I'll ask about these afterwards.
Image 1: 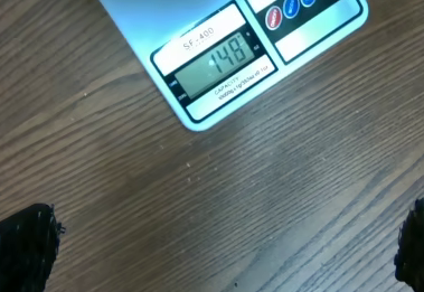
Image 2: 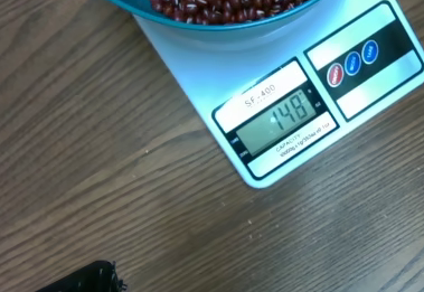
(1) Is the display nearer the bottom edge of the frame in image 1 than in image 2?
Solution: no
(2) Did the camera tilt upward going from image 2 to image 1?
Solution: no
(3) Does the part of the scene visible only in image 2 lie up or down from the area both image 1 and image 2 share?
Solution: up
